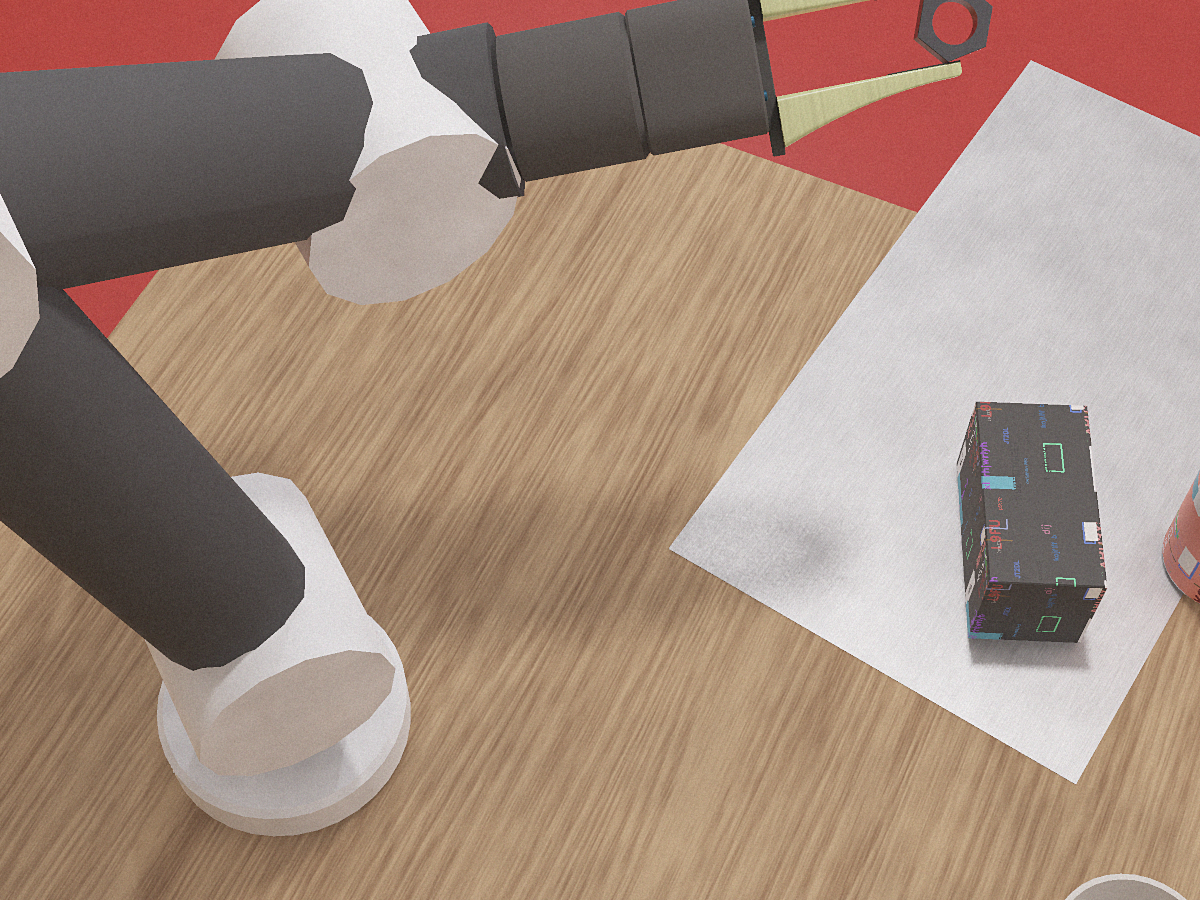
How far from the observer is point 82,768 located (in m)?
1.064

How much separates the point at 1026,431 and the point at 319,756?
458mm

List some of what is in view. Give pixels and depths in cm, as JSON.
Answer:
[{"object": "box", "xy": [1030, 523], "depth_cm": 106.6}]

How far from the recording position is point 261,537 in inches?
34.54

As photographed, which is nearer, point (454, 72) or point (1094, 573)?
point (454, 72)

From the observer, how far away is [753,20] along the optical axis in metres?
0.840

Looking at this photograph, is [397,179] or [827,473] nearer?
[397,179]

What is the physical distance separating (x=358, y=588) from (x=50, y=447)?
0.434 m

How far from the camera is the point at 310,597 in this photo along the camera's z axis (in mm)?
928

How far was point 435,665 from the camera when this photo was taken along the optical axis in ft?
3.604

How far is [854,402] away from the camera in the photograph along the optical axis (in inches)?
47.17

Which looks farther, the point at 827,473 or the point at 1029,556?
the point at 827,473

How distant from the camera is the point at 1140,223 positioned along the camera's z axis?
1.278 metres

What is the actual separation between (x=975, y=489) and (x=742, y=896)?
280 millimetres

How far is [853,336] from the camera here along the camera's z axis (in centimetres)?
122.6

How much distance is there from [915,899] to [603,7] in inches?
74.55

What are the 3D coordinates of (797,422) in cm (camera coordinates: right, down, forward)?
(12.8, -1.8, 119.0)

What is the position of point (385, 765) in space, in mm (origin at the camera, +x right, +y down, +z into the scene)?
(-122, 179, 1038)
